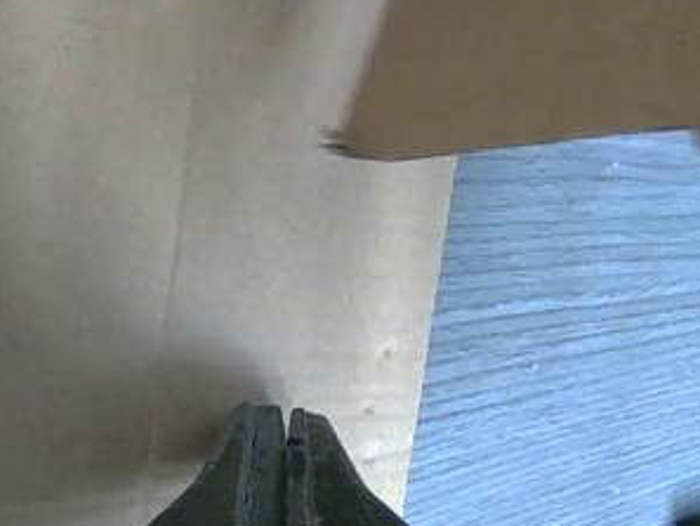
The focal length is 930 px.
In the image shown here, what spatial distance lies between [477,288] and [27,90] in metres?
0.098

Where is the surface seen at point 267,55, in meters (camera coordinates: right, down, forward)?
(-0.013, -0.032, 0.144)

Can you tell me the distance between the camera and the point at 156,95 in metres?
0.132

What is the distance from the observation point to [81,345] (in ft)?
0.424

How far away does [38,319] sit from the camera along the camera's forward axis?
12.4 cm

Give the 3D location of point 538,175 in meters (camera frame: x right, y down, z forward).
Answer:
(0.038, -0.018, 0.193)

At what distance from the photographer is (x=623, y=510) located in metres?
0.236

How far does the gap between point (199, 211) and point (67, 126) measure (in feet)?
0.080

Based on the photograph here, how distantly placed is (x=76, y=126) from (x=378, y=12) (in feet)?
0.191

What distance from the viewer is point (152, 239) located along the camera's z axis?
5.31 inches

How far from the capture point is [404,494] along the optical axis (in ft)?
0.588

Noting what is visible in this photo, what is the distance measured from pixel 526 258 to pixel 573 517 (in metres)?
0.069

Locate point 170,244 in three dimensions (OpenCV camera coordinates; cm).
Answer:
(-2.7, -0.3, 13.7)

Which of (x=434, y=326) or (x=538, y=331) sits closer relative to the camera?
(x=434, y=326)

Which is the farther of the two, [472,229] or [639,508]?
[639,508]

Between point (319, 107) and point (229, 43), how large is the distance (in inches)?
0.78

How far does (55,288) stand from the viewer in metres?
0.125

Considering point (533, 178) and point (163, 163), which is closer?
point (163, 163)

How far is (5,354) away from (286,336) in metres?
0.048

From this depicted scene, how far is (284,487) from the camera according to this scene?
0.107 meters

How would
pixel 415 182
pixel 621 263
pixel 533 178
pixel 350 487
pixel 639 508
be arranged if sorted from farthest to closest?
1. pixel 639 508
2. pixel 621 263
3. pixel 533 178
4. pixel 415 182
5. pixel 350 487

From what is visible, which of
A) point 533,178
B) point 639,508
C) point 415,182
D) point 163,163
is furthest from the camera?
point 639,508

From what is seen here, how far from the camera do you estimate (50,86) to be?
0.121 meters
